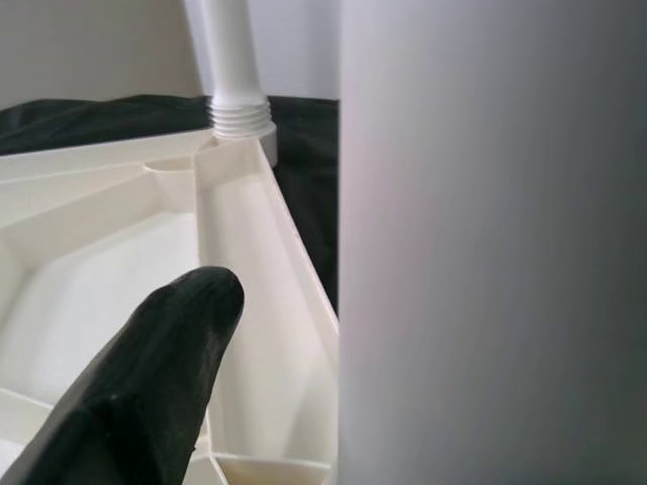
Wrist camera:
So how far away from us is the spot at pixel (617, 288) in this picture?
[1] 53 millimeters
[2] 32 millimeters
[1] 53 millimeters
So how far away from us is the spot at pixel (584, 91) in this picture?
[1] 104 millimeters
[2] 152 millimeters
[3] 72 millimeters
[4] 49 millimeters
[4] 49 millimeters
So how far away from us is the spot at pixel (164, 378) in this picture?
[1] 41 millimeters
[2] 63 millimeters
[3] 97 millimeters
[2] 63 millimeters
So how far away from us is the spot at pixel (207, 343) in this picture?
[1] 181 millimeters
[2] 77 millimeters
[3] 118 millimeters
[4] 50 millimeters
[2] 77 millimeters
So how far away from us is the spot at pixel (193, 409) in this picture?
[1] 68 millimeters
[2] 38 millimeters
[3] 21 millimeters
[1] 68 millimeters
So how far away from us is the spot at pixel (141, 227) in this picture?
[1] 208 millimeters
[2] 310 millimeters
[2] 310 millimeters
